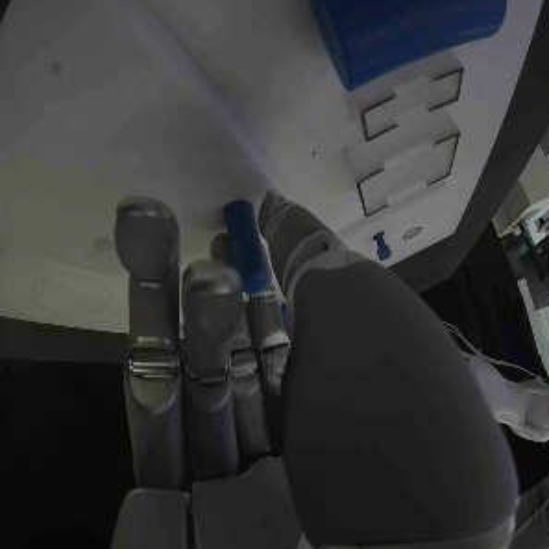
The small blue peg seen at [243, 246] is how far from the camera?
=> 12.5 cm.
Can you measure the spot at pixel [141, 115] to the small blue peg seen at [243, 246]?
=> 6.7 cm.
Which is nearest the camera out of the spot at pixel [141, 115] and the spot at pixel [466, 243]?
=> The spot at pixel [141, 115].
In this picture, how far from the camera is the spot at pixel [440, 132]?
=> 11.2 cm.
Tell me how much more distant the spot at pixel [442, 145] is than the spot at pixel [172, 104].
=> 3.8 cm.
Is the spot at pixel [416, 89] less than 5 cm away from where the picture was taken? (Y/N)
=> N.
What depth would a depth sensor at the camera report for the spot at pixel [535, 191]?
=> 90.0 cm.
